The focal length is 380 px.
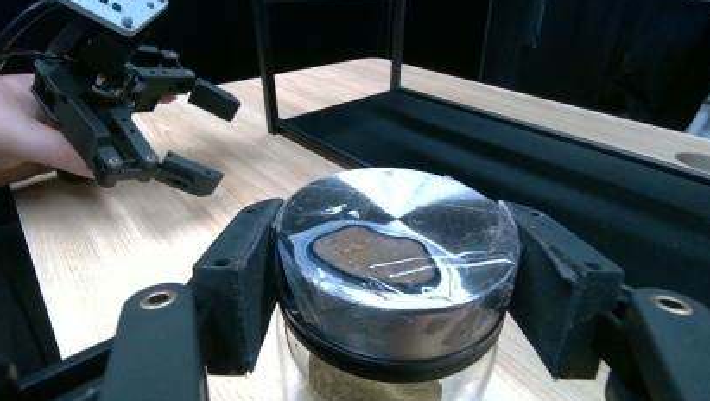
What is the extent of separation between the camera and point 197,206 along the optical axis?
281mm

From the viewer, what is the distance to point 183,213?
27.2 cm

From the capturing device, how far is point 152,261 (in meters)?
0.229

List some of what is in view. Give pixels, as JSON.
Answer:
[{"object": "shiny metal lid", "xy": [396, 244]}, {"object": "glass", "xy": [370, 396]}]

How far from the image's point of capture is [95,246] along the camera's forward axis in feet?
0.792

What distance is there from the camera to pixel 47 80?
221 millimetres

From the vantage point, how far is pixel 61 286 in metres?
0.213

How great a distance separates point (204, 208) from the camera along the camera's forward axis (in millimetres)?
279

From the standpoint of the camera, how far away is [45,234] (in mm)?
250

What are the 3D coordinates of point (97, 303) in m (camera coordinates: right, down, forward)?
(-0.141, 0.056, 0.204)
